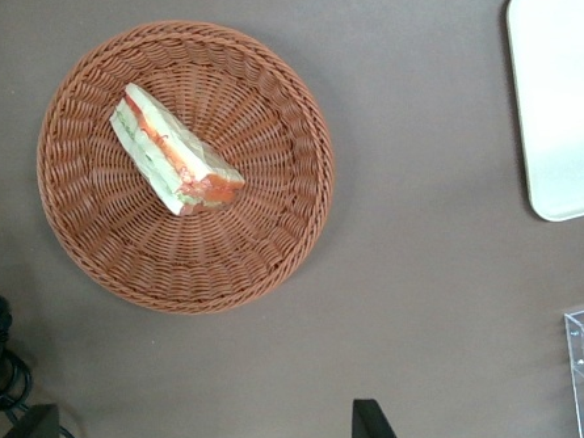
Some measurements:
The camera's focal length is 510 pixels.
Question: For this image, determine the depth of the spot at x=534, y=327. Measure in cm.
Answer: Its depth is about 63.2 cm.

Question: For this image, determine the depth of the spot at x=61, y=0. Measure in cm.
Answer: Its depth is about 50.2 cm.

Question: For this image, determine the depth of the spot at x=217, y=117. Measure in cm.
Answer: Its depth is about 52.5 cm.

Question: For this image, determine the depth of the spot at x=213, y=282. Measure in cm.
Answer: Its depth is about 55.4 cm.

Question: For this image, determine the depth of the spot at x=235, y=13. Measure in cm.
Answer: Its depth is about 51.8 cm.

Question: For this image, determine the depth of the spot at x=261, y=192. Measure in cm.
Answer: Its depth is about 55.3 cm.

